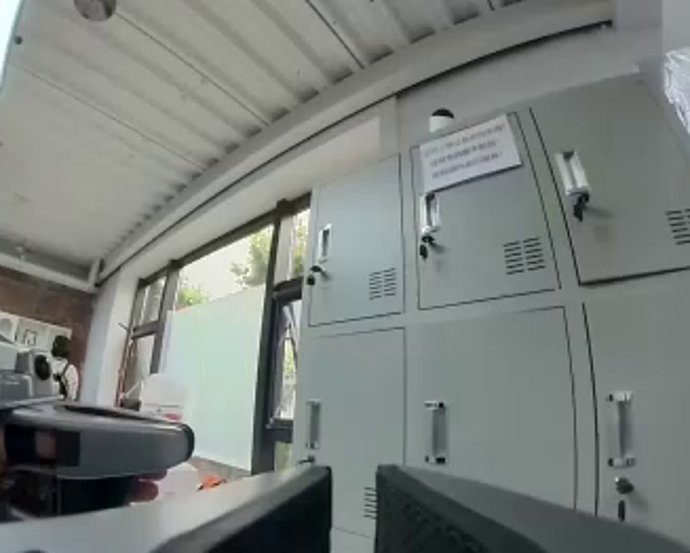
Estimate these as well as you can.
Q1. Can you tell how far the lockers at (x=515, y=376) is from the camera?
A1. 46.2 cm

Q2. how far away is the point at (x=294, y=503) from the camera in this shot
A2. 7.3 cm

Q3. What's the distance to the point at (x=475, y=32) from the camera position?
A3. 130.9 cm

